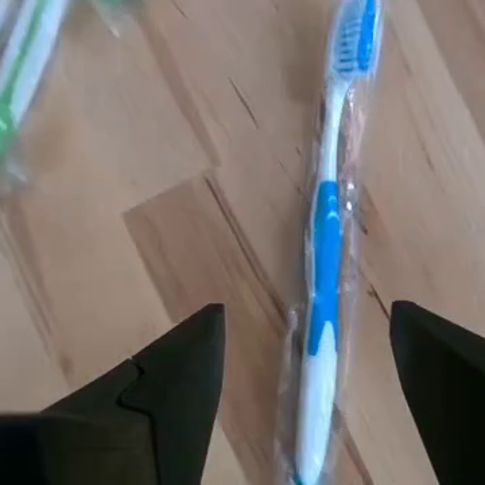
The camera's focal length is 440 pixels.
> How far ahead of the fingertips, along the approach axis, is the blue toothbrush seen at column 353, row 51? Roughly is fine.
6 cm.
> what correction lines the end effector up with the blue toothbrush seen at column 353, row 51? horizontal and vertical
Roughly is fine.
2 cm right, then 6 cm up.
